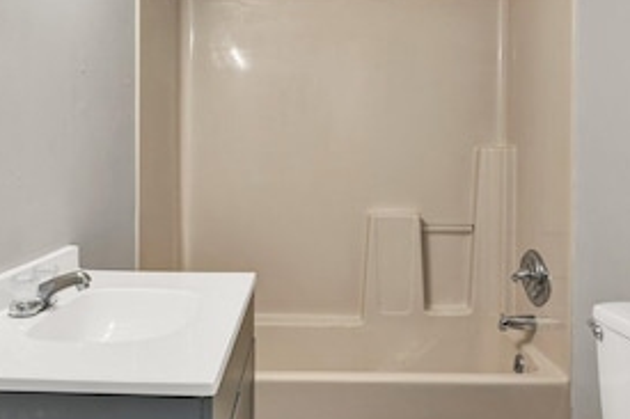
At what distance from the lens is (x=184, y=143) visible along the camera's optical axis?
3.30 metres

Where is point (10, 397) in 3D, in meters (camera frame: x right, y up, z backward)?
(-0.44, -0.27, -1.01)

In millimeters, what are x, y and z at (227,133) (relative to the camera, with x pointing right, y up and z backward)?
(-424, 369, -3321)

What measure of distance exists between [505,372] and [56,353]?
239 cm

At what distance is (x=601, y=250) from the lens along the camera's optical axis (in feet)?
7.52

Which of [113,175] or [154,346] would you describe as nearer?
[154,346]

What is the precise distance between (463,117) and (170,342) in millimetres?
2431

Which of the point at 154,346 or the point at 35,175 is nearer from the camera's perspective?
the point at 154,346

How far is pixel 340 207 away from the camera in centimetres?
336

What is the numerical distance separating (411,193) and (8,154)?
7.37 feet

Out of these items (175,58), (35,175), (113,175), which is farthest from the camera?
(175,58)

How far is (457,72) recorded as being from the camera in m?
3.31

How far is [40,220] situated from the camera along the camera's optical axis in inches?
61.7

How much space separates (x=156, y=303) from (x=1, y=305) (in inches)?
13.9

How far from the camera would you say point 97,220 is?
1.99 meters

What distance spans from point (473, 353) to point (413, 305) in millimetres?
351

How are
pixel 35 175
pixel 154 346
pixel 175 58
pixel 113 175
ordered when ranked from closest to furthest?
pixel 154 346, pixel 35 175, pixel 113 175, pixel 175 58

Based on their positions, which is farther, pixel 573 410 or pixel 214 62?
pixel 214 62

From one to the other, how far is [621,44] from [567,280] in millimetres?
895

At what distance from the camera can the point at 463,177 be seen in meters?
3.35

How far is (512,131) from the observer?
322cm

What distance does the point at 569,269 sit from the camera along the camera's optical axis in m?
2.55

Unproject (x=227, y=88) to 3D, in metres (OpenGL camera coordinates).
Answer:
(-0.42, 0.59, -3.31)
